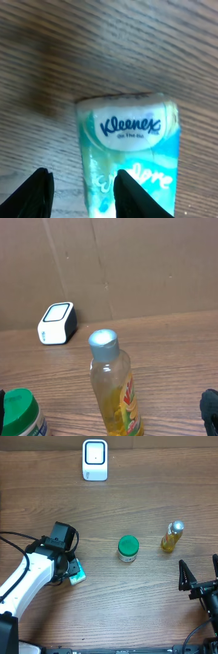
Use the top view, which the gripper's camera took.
Q1. Please state the horizontal and vertical adjustment that aligns the gripper's axis with the Kleenex tissue pack at pixel <130, 142>. (in centimetres) Answer in a sentence.
A1. Pointing the fingers straight at the Kleenex tissue pack at pixel <130, 142> calls for a shift of 2.6 cm to the right and 1.2 cm up.

Q2. Please estimate how far the Kleenex tissue pack at pixel <130, 142> lies ahead of the gripper tips along its pointing axis. (in centimetres) Answer in a sentence.
A2. Looking down the gripper's axis, the fingertips are behind the Kleenex tissue pack at pixel <130, 142> by 1.4 cm.

